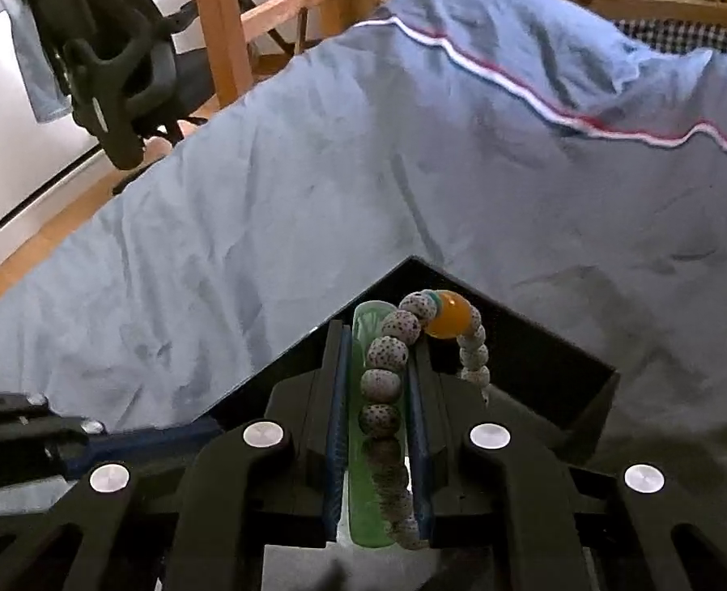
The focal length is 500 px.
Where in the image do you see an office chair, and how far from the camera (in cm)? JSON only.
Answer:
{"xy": [104, 37], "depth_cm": 111.5}

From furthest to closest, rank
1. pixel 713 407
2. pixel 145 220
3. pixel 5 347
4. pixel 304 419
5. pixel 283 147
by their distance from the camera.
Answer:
pixel 283 147
pixel 145 220
pixel 5 347
pixel 713 407
pixel 304 419

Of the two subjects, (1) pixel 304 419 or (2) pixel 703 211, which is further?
(2) pixel 703 211

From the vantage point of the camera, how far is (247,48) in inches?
23.12

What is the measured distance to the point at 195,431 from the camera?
162 mm

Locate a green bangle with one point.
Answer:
(364, 458)

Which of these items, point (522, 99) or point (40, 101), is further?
point (40, 101)

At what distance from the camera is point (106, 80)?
1.133m

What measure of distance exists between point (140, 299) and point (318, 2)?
607mm

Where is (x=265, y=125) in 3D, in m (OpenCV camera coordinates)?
(-0.079, -0.134, 0.380)

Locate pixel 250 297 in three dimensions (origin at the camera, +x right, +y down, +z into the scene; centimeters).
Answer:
(-7.0, 0.2, 30.6)

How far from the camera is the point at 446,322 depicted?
11.8 cm

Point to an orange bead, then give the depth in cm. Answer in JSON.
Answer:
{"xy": [450, 318], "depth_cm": 11.9}

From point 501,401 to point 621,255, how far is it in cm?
11.6

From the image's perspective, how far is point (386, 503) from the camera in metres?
0.110

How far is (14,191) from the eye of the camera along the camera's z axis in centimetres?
167.7

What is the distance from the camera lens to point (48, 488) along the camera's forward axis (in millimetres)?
216

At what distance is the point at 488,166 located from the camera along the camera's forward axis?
349 mm

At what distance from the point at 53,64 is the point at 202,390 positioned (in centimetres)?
128.8

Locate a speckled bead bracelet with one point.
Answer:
[391,385]

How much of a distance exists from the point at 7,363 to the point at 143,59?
1177mm
